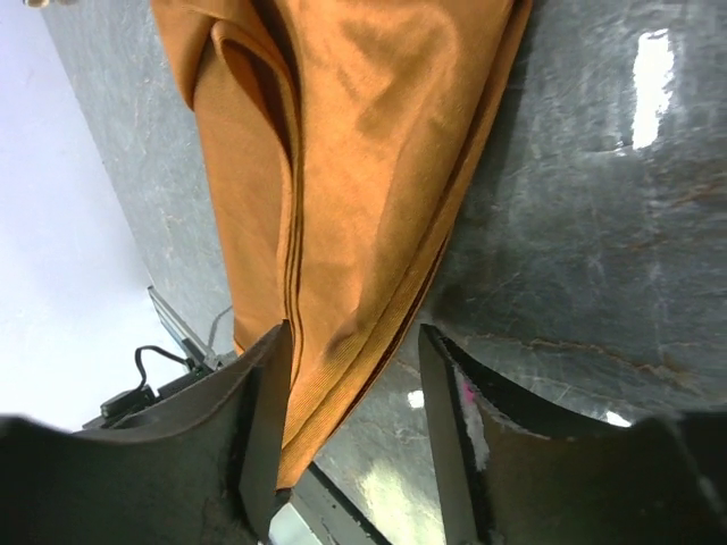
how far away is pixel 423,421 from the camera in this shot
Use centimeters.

Approximately 19.1 cm.

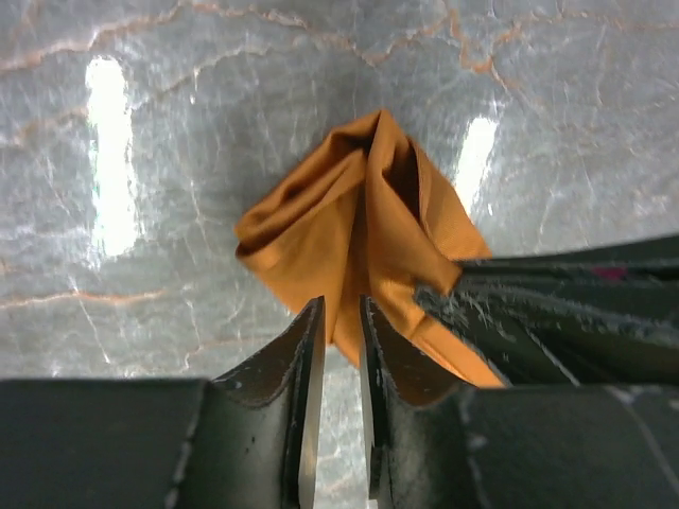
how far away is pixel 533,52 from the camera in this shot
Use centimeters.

Approximately 18.1 cm.

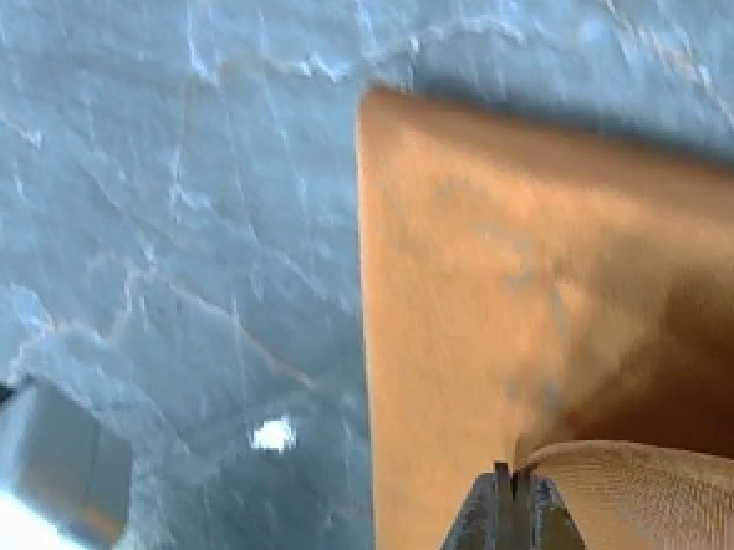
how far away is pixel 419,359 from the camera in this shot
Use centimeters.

Approximately 19.5 cm.

